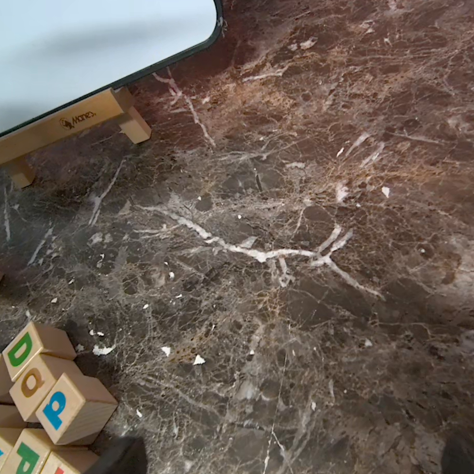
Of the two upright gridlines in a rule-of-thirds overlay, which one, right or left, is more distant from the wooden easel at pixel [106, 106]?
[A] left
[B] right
B
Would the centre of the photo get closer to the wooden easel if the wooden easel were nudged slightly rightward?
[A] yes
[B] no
A
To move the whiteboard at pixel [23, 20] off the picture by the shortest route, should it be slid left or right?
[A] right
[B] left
B
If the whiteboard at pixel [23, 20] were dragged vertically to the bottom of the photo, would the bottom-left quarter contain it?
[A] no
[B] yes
B
